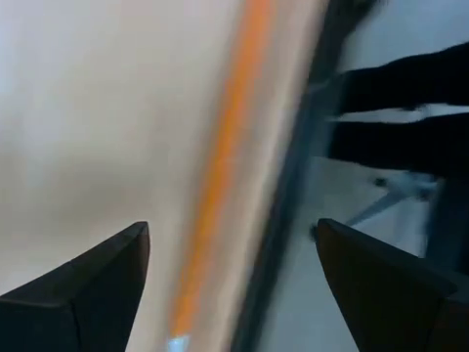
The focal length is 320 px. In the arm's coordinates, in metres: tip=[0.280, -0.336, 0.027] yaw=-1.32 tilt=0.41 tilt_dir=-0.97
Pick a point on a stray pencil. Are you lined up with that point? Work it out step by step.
Stray pencil: at (218, 185)
Spot straight below the gripper: (203, 213)
Offset right in the image ≈ 0.007 m
Offset up in the image ≈ 0.012 m
Image right, in the arm's axes = (cos(yaw), sin(yaw)) = (cos(-1.32), sin(-1.32)) = (0.248, -0.969)
Image up, in the arm's axes = (-sin(yaw), cos(yaw)) = (0.969, 0.248)
Move = offset right × image right + offset up × image up = 0.007 × (0.248, -0.969) + 0.012 × (0.969, 0.248) = (0.013, -0.004) m
New position = tip + move = (0.280, -0.336) + (0.013, -0.004) = (0.293, -0.340) m
Length of the move = √(0.013² + (-0.004)²) = 0.014 m
Lined up (within 0.02 m)? 0.014 < 0.02, so yes
